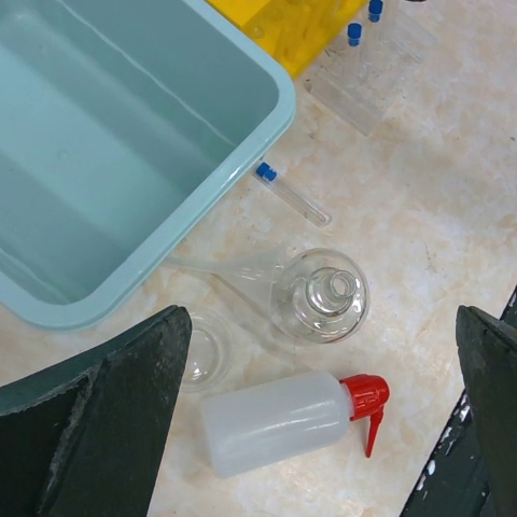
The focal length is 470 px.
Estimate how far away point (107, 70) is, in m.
0.41
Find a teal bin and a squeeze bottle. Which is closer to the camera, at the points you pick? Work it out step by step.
Teal bin: at (67, 119), depth: about 39.9 cm
Squeeze bottle: at (280, 419), depth: about 33.9 cm
Comparison: 33.9 < 39.9
Closer: squeeze bottle
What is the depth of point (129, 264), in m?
0.25
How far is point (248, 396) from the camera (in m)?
0.35
